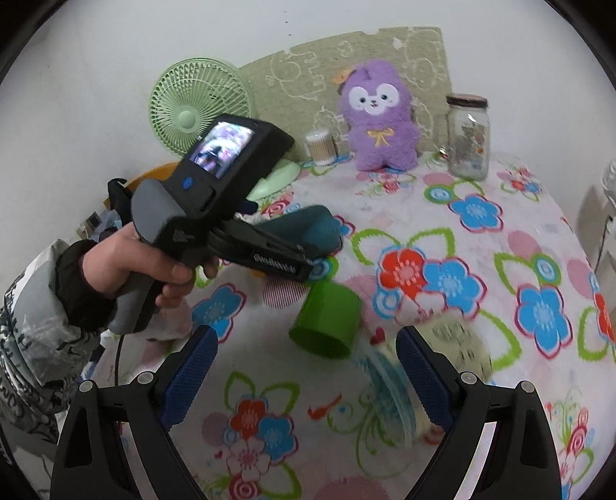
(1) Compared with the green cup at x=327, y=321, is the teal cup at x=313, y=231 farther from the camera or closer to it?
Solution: Farther.
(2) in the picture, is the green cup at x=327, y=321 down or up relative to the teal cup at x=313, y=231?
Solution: Down.
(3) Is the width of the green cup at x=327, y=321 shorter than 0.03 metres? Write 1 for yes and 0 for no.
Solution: 0
